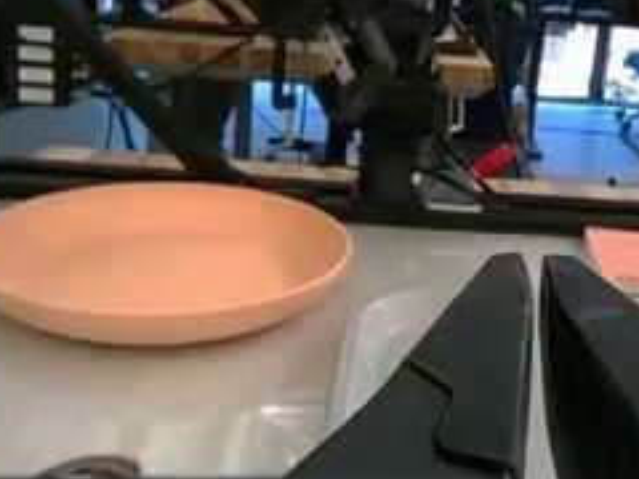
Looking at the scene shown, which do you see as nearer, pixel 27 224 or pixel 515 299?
pixel 515 299

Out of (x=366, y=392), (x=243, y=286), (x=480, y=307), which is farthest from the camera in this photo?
(x=243, y=286)

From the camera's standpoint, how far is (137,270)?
61.3 cm

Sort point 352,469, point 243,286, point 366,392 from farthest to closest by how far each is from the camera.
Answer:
point 243,286 > point 366,392 > point 352,469

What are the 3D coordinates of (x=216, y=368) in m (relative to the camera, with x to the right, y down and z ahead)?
(-0.052, 0.068, 0.499)

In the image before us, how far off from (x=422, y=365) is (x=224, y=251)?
572 millimetres

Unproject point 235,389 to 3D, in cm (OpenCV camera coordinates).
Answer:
(-4.1, 7.7, 48.0)

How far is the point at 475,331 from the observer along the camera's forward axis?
83 millimetres

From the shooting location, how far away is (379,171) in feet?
2.310

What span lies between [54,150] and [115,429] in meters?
0.417

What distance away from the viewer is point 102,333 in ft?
1.629

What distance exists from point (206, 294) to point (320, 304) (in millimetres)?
72

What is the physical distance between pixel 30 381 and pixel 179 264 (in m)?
0.154

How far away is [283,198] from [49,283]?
0.173 metres

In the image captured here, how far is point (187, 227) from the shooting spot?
672mm

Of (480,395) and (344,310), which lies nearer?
(480,395)

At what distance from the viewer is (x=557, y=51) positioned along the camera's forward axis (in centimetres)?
330.9

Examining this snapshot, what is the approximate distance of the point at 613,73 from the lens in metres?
3.295

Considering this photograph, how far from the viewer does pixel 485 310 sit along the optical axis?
8.8 centimetres

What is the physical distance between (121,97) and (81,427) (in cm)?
31.2

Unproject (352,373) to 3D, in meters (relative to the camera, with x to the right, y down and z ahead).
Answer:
(0.020, 0.071, 0.485)

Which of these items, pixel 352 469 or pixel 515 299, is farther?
pixel 515 299

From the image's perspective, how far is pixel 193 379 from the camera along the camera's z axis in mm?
491
